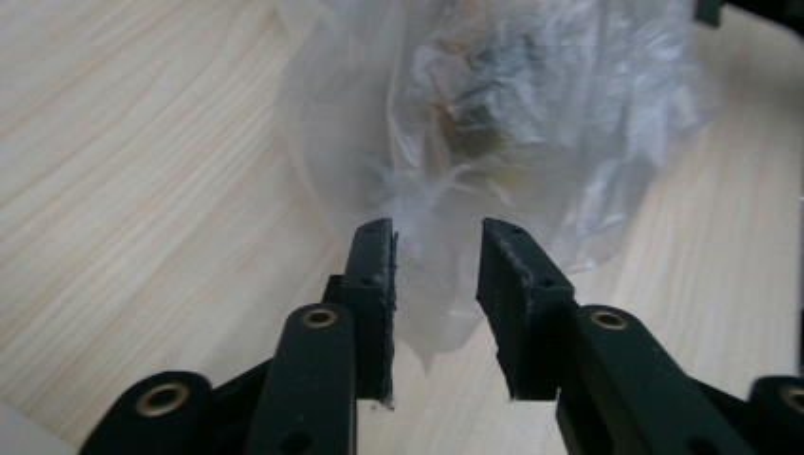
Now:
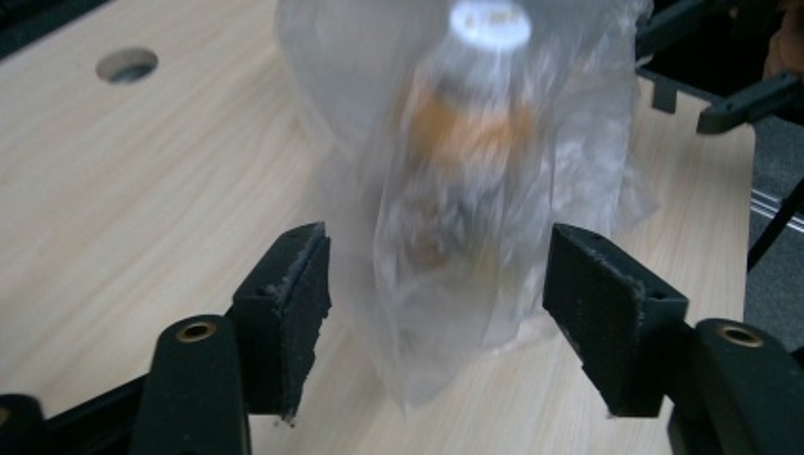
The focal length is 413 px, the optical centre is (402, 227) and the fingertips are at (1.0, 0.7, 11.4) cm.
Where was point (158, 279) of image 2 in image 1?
[88, 191]
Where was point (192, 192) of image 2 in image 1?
[136, 88]
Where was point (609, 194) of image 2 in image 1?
[663, 90]
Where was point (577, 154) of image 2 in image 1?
[629, 32]
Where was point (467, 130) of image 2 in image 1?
out of view
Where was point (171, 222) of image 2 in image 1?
[108, 123]
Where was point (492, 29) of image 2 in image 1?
out of view
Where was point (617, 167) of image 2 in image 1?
[673, 56]
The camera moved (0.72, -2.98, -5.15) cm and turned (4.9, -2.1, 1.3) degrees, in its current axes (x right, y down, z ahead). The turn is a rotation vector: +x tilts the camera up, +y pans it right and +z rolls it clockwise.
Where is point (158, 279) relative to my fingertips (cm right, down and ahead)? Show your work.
In image 1: (88, 191)
Lens distortion: small
With the camera's turn undone = (88, 191) rotated by (-4.9, 2.1, -1.3) degrees = (112, 234)
Disparity in x = 112 - 158 = -46 px
Pixels from centre = 112 - 402 = -290 px
Depth = (focal length * move right - pixels from centre * move ahead) / disparity = (413 * 0.72 - (-290) * (-5.15)) / (-46) = (297.36 - 1493.5) / (-46) = -1196.14 / (-46) = 26.0 cm
Right of the camera = (x - centre x) * depth / focal length = (158 - 402) * 26.0 / 413 = -15.4 cm
Down from the camera = (y - centre y) * depth / focal length = (279 - 227) * 26.0 / 413 = 3.3 cm
Offset = (right, down, depth) - fingertips = (-15.4, 3.3, 26.0) - (1.0, 0.7, 11.4) = (-16.4, 2.6, 14.6) cm
Is that point where the fingertips would close? no
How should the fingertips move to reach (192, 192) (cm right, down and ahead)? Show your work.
In image 1: (136, 88)
Lens distortion: small
With the camera's turn undone = (136, 88) rotated by (-4.9, 2.1, -1.3) degrees = (160, 134)
Disparity in y = 134 - 192 = -58 px
Pixels from centre = 134 - 227 = -93 px
Depth = (focal length * move down - pixels from centre * move ahead) / disparity = (413 * (-2.98) - (-93) * (-5.15)) / (-58) = (-1230.74 - 478.95) / (-58) = -1709.69 / (-58) = 29.5 cm
Right of the camera = (x - centre x) * depth / focal length = (192 - 402) * 29.5 / 413 = -15.0 cm
Down from the camera = (y - centre y) * depth / focal length = (192 - 227) * 29.5 / 413 = -2.5 cm
Offset = (right, down, depth) - fingertips = (-15.0, -2.5, 29.5) - (1.0, 0.7, 11.4) = (-16.0, -3.2, 18.1) cm
Is that point where the fingertips would close? no
